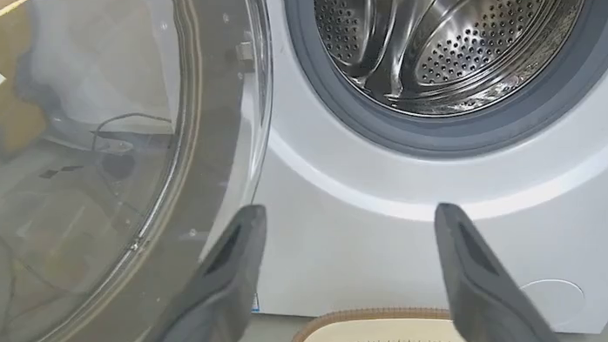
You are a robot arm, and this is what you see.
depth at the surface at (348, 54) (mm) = 815
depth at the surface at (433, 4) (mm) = 742
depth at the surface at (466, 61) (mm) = 754
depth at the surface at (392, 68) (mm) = 821
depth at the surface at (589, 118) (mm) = 435
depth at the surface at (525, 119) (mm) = 447
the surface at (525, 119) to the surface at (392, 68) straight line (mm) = 408
